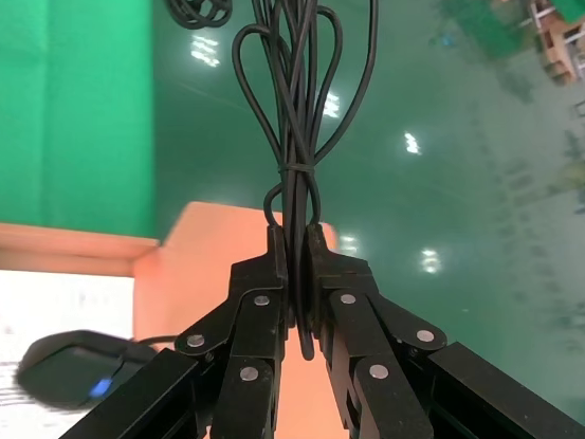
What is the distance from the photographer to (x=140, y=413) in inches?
3.11

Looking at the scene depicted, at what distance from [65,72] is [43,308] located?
0.243 meters

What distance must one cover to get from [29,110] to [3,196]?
0.302 feet

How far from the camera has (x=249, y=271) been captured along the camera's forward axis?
130 millimetres

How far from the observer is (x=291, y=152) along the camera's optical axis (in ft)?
0.475

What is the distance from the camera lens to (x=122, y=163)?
0.481m

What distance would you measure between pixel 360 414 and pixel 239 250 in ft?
1.270

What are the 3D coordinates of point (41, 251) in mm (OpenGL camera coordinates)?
(-215, -27, -382)

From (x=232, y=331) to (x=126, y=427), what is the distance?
1.34 inches

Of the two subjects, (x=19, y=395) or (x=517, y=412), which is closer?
(x=517, y=412)

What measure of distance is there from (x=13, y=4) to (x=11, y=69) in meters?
0.074

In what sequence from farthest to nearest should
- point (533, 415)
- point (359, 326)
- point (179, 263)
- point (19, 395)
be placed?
point (179, 263), point (19, 395), point (359, 326), point (533, 415)

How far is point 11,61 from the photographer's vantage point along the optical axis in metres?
0.426

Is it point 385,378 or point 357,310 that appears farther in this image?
point 357,310

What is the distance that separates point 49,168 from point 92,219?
2.40 inches

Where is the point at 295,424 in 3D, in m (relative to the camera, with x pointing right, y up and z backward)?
(0.003, -0.206, -0.454)

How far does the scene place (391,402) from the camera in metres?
0.081

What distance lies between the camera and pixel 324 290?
0.397 ft

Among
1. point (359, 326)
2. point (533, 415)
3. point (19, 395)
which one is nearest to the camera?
point (533, 415)

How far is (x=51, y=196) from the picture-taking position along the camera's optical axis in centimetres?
41.5

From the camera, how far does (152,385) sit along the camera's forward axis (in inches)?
3.38

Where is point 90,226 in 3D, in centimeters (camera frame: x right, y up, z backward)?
(-19.5, -0.7, -43.3)

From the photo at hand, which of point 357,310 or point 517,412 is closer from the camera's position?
point 517,412
